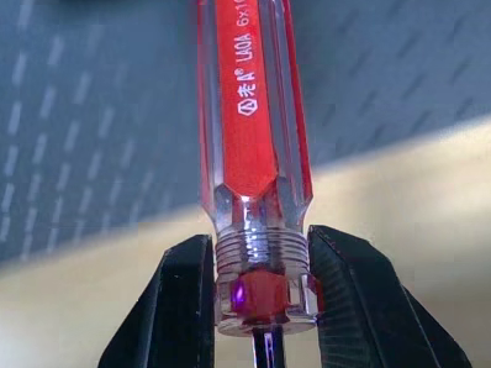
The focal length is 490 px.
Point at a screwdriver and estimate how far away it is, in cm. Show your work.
Position in the image: (257, 189)
Edge pixels: (214, 228), (302, 222)
Apparent size = √((302 - 214)² + (228 - 222)²) = 88 px
Physical size ≈ 1.8 cm
Distance from the camera = focal length × physical size / apparent size = 490 × 1.8 / 88 = 10.0 cm
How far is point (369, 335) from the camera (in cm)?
6.6
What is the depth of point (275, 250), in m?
0.091
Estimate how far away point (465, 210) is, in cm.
25.9
